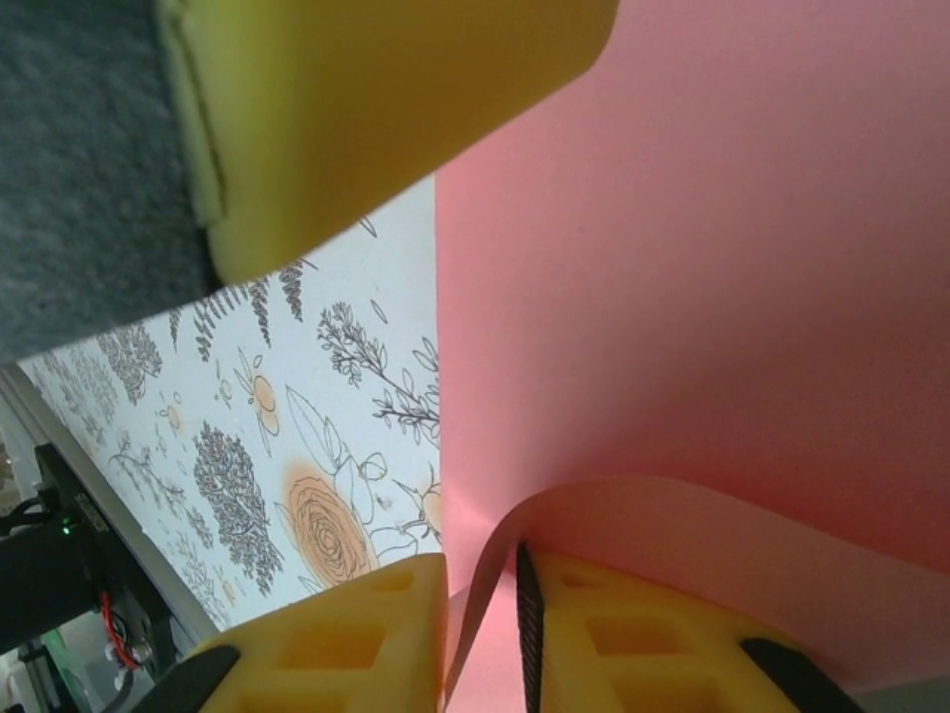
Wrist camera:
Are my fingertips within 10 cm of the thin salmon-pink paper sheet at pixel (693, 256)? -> yes
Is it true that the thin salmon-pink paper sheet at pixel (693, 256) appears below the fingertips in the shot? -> no
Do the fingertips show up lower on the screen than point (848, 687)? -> no
